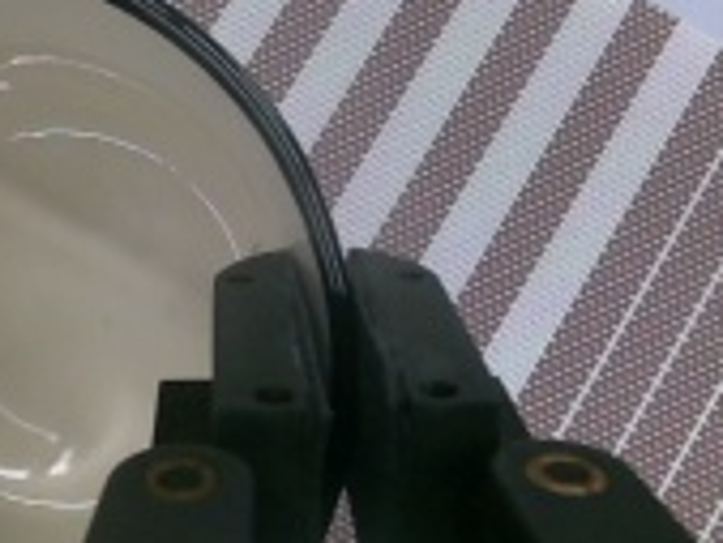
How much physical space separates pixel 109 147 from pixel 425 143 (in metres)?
0.11

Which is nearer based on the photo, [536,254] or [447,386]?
[447,386]

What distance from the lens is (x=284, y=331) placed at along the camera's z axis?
0.281 ft

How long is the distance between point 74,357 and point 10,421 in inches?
0.51

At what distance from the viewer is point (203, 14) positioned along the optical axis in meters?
0.21

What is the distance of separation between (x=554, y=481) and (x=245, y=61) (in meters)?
0.16

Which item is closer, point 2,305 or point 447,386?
point 447,386

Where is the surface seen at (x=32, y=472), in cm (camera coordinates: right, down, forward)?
(-4.7, 2.9, 12.7)

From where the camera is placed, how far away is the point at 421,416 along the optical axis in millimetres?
76

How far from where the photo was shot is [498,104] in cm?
21.8

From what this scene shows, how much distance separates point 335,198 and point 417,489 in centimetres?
13.9

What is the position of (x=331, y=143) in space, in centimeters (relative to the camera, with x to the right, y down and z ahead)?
(-0.7, -2.9, 21.2)

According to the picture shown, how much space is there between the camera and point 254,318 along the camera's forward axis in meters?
0.09

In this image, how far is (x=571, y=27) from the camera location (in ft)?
0.73

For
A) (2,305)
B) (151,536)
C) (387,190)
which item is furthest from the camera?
(387,190)

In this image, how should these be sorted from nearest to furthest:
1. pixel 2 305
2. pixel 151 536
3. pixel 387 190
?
pixel 151 536
pixel 2 305
pixel 387 190

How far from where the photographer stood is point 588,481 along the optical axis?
71mm

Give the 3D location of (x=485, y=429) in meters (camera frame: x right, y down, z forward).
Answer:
(0.010, 0.013, 0.077)

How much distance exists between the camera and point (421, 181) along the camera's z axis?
0.21 m

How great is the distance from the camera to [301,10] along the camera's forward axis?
0.21 metres

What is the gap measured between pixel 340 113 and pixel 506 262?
51mm

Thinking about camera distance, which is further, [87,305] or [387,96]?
[387,96]
